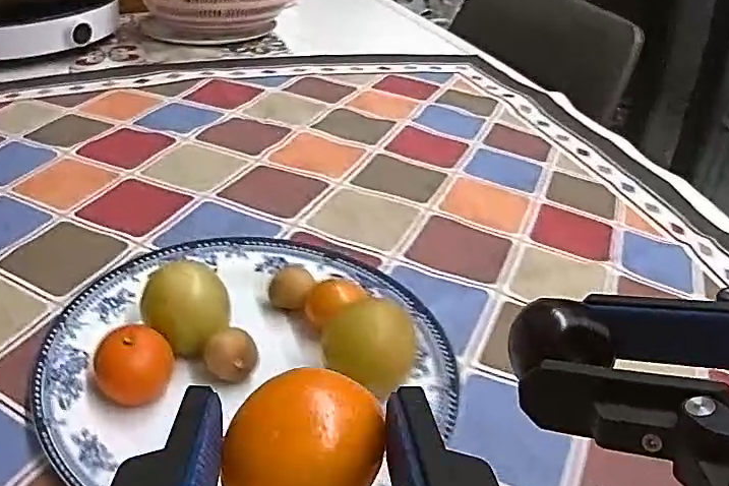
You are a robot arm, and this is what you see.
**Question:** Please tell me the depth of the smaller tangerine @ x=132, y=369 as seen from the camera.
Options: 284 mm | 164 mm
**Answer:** 284 mm

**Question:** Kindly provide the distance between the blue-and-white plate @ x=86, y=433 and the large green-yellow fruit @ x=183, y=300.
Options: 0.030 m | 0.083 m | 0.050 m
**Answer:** 0.083 m

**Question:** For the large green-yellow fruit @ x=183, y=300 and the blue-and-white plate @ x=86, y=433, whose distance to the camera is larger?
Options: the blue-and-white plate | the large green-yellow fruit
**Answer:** the large green-yellow fruit

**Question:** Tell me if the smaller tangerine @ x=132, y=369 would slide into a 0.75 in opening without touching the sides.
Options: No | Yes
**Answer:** No

